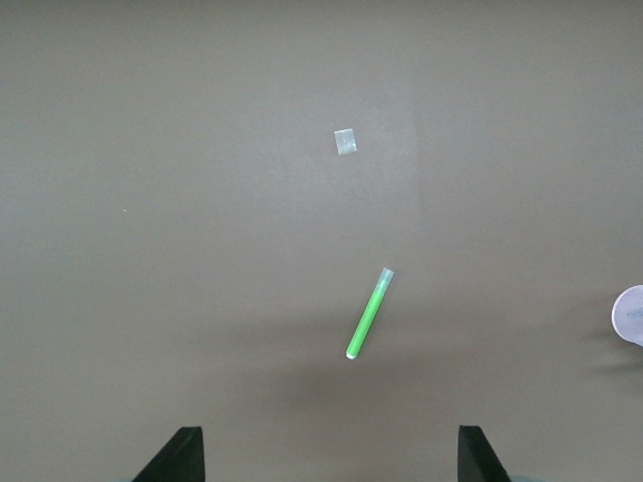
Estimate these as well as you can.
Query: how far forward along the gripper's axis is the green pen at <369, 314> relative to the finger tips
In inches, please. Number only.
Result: 16.3
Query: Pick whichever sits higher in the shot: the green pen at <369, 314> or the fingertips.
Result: the green pen at <369, 314>
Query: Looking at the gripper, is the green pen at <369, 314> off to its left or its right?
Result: right
